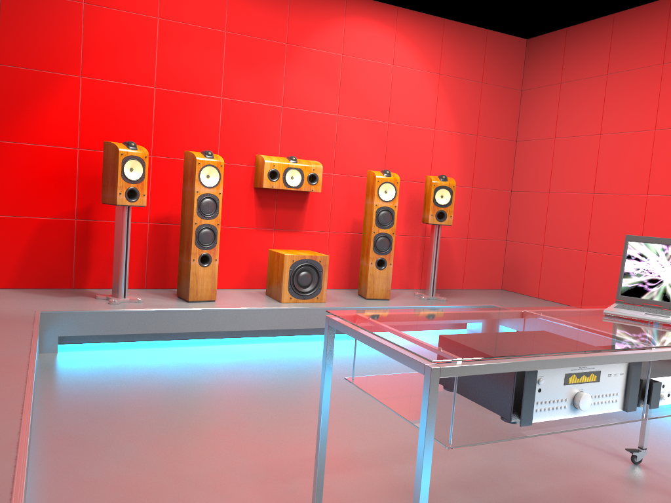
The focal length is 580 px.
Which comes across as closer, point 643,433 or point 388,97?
point 643,433

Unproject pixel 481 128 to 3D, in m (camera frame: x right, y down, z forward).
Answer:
(1.41, -1.19, 5.61)

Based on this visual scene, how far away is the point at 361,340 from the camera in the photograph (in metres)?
1.56

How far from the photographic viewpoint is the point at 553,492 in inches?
85.6

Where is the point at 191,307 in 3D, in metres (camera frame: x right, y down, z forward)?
(-0.95, 0.37, 3.84)

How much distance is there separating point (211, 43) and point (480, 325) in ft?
11.6

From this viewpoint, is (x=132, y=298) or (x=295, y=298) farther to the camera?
(x=295, y=298)

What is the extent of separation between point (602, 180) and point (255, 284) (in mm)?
3035

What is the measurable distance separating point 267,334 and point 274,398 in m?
1.31

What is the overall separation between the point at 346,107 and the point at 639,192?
2459 mm

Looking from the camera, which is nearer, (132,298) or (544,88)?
(132,298)

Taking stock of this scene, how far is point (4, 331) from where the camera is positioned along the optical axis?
9.54ft

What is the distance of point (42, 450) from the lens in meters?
2.20

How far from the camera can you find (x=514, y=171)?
19.2 ft

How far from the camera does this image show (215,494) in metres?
1.98

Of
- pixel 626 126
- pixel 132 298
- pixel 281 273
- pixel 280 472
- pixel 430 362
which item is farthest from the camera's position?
pixel 626 126

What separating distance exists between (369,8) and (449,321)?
3.95 metres

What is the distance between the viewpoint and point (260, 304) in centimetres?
414

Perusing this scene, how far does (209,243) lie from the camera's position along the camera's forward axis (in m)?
4.03

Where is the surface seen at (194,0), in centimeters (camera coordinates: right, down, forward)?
(-105, -187, 433)

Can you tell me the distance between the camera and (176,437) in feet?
7.89

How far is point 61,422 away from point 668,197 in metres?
4.28

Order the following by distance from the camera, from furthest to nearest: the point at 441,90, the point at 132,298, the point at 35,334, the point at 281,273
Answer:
the point at 441,90
the point at 281,273
the point at 132,298
the point at 35,334
